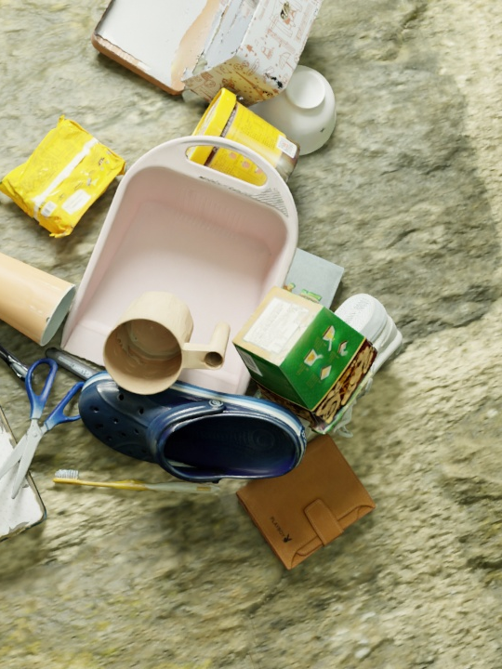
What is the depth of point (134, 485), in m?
0.96
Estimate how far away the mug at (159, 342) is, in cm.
90.3
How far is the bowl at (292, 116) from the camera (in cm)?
105.3
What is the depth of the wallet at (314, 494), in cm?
98.4
